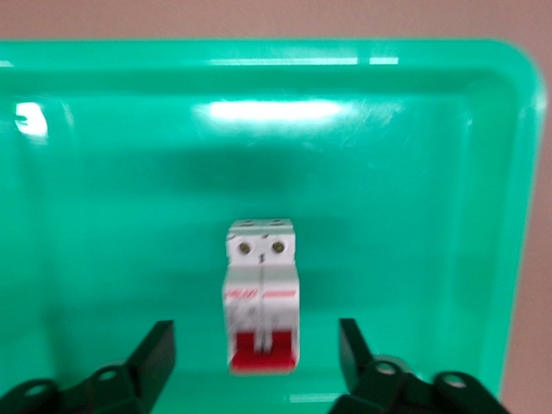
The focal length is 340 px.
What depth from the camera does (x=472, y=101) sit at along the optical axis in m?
0.19

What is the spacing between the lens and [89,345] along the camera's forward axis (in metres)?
0.24

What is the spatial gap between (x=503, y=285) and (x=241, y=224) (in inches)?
6.28

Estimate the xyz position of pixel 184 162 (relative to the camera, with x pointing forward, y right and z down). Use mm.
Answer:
(209, -59, -29)

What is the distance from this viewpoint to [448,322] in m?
0.23

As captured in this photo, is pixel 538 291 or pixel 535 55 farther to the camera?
pixel 538 291

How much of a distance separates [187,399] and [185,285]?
0.298 ft

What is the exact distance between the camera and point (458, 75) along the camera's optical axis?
0.576ft

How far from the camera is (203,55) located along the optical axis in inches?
6.50

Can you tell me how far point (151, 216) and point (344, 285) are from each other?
0.451 ft

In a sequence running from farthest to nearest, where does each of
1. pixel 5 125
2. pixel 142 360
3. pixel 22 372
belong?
pixel 22 372, pixel 5 125, pixel 142 360

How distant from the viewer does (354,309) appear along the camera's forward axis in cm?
23.5

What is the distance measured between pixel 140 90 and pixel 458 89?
0.18 m

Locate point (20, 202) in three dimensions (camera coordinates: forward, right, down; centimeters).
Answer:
(20.9, -16.3, -0.4)

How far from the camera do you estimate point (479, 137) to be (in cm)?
19.8

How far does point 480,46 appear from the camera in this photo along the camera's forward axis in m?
0.16

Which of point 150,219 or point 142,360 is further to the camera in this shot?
point 150,219

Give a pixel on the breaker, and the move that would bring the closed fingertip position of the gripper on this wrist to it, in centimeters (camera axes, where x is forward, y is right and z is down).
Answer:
[260, 297], offset (-0.2, 0.3, -1.6)
